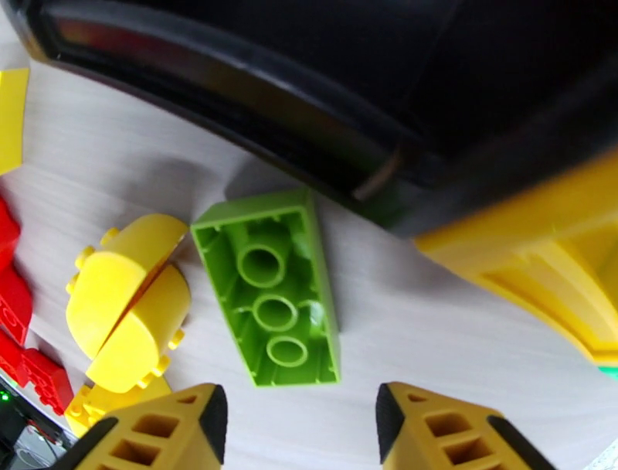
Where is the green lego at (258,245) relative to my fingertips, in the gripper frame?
0.015 metres left / 0.044 metres up / 0.017 metres forward

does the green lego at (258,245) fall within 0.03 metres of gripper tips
No

